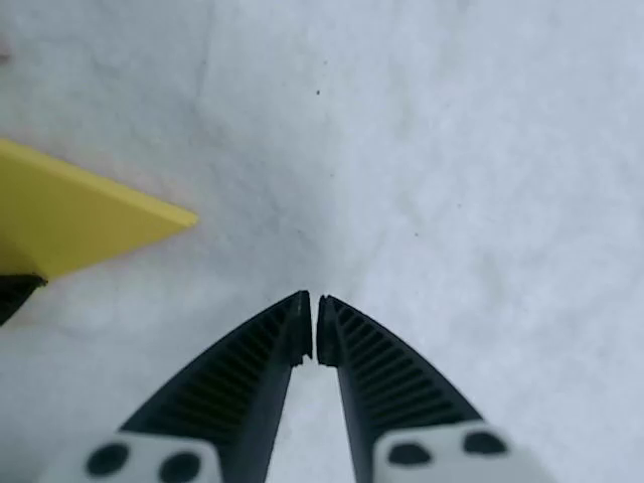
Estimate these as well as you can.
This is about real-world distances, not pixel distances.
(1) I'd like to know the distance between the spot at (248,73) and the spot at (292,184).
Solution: Approximately 1.2 inches
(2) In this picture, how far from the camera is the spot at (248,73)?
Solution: Approximately 4.6 inches
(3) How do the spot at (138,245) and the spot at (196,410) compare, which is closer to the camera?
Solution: The spot at (196,410)
